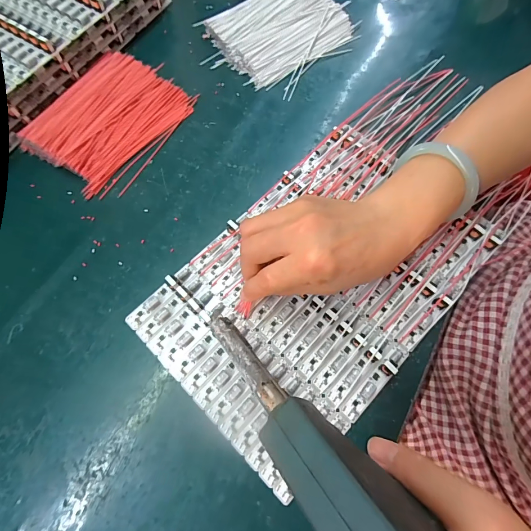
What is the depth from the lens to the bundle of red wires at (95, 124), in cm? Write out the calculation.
Opposite edges: (52, 163), (158, 69)
Real size parallel to the image plane ≈ 15.1 cm
Apparent size = √((158 - 52)² + (163 - 69)²) = 142 px
Focal length ≈ 320 px
Depth = focal length · real size / apparent size = 320 · 15.1 / 142 = 34.0 cm
